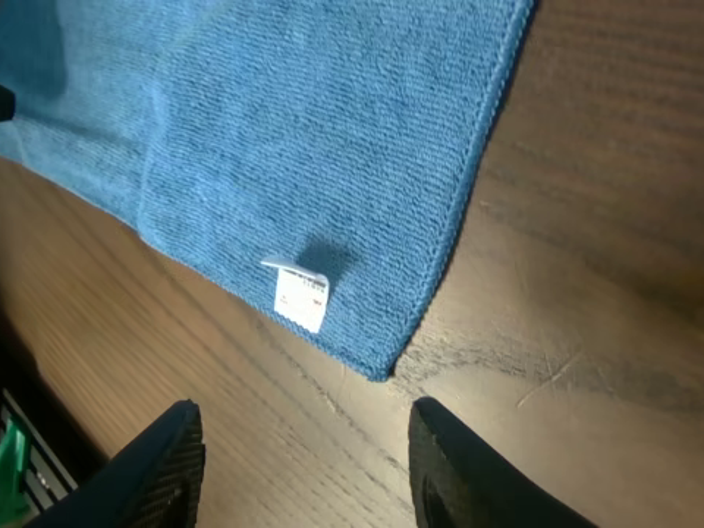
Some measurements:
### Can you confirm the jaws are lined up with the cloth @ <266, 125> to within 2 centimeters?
no

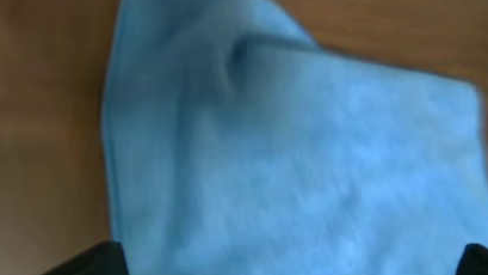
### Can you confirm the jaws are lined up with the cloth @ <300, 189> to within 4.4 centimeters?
no

